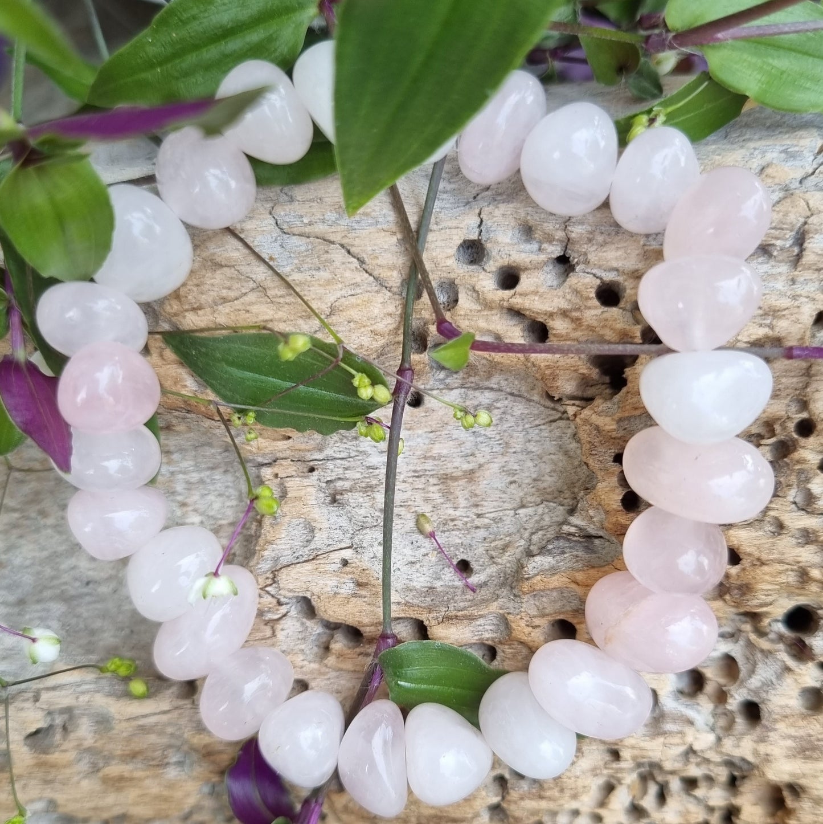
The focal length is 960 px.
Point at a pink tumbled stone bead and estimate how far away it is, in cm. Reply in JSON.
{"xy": [699, 477], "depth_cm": 9.3}
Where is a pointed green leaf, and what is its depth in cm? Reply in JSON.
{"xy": [272, 376], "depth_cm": 10.0}
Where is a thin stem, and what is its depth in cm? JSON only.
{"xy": [287, 284], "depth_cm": 9.7}
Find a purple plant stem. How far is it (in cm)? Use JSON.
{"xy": [234, 537], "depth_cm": 9.6}
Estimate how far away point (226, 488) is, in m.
0.112
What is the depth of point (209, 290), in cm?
10.1
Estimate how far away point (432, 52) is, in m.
0.076
